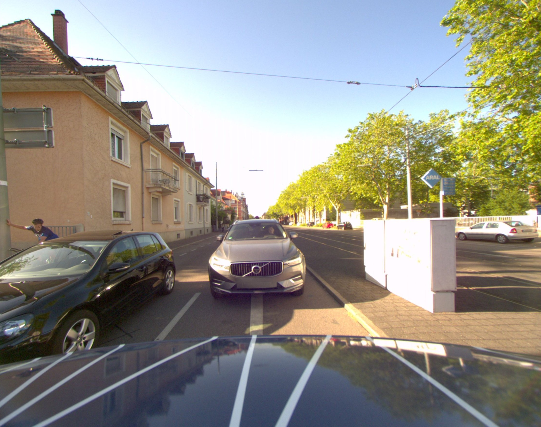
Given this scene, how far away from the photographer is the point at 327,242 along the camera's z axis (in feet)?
51.3

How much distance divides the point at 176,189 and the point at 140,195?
391cm

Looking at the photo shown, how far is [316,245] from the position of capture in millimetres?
14263

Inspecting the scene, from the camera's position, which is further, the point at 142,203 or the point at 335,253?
the point at 142,203

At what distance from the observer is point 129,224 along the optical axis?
39.0 ft

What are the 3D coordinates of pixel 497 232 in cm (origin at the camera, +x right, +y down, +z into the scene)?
(1432, 123, 1504)

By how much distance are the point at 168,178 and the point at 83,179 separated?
9047mm

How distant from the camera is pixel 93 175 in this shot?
9.40 meters

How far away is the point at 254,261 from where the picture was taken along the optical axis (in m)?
3.93

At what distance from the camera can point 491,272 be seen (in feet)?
21.2

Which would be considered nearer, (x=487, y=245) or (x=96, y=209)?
(x=96, y=209)

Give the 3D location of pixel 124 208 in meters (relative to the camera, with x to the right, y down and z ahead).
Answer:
(-8.26, -0.26, 11.89)

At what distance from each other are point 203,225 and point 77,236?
68.2 ft

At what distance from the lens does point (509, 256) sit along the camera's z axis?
9.33m

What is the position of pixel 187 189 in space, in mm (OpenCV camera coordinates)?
(-8785, -2494, 22780)

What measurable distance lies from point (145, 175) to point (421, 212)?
47.3 m

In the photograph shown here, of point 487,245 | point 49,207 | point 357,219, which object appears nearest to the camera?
point 49,207

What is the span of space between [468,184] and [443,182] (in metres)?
24.7

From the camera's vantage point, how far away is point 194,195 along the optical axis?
83.6ft

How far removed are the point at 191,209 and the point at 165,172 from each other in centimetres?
1043

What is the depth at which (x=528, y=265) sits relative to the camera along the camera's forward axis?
7.44 metres

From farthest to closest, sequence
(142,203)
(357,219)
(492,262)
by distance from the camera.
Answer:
(357,219) > (142,203) > (492,262)

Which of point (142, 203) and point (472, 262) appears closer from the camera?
point (472, 262)
